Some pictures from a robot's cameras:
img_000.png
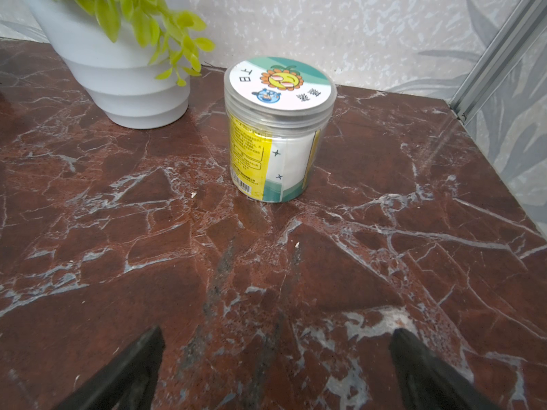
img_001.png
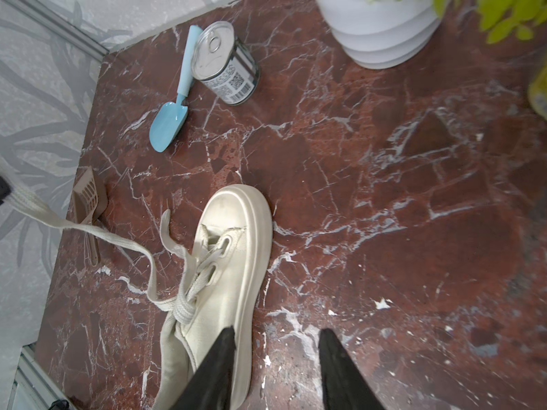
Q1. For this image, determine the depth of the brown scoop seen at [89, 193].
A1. It's about 0.490 m away.

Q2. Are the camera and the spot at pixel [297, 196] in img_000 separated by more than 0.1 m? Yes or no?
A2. yes

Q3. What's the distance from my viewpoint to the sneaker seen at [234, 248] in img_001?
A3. Maybe 0.252 m.

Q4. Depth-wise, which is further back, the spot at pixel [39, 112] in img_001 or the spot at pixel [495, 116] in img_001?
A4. The spot at pixel [39, 112] in img_001.

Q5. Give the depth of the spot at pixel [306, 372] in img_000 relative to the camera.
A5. About 0.142 m.

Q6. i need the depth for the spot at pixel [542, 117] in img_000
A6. It's roughly 0.305 m from the lens.

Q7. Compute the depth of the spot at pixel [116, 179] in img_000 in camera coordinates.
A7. I'd say 0.212 m.

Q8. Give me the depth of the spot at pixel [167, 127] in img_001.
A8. Roughly 0.397 m.

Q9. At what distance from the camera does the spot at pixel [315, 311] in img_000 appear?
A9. Approximately 0.163 m.

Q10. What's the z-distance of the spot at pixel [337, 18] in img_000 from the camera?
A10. The camera is 0.346 m from the spot at pixel [337, 18] in img_000.

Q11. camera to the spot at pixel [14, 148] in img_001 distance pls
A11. Estimated at 0.527 m.

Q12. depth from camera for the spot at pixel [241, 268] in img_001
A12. Roughly 0.250 m from the viewpoint.

